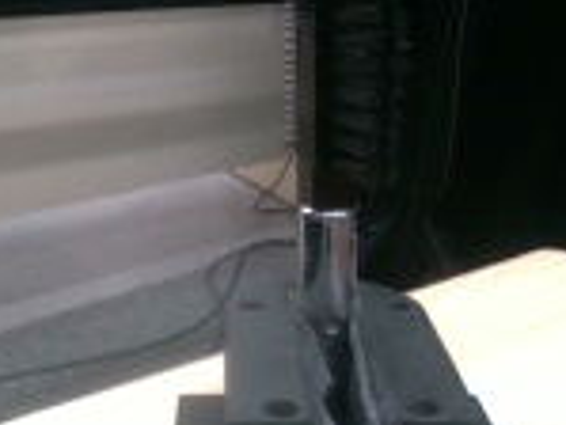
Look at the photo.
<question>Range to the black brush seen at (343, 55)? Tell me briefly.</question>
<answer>From the lens, the black brush seen at (343, 55) is about 9.4 cm away.</answer>
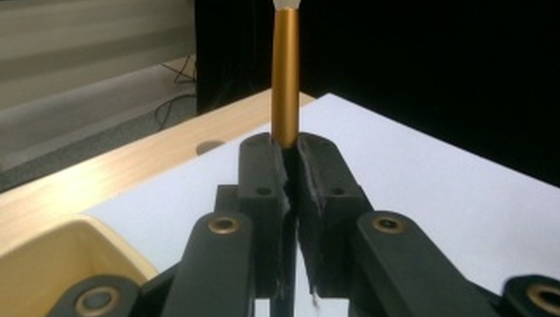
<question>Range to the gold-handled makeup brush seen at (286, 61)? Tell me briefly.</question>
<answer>From the lens, the gold-handled makeup brush seen at (286, 61) is about 8.2 cm away.</answer>
